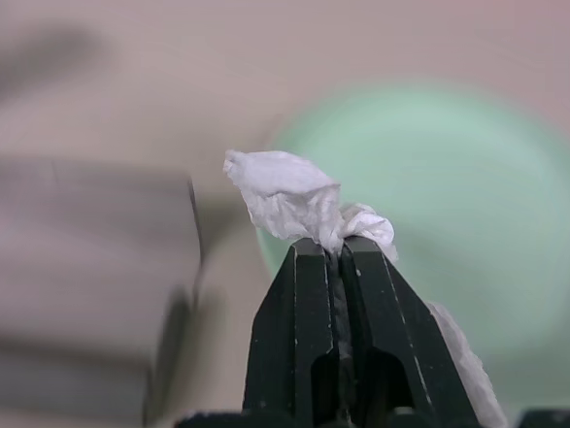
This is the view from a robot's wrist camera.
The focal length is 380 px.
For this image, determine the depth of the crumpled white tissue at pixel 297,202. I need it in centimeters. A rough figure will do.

10 cm

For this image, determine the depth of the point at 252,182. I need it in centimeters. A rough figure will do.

10 cm

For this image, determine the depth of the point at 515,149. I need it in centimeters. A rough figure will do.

25 cm

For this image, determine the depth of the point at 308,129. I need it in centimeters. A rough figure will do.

25 cm

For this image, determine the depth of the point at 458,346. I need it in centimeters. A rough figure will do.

8 cm

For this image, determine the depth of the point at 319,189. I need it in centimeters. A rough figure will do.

10 cm

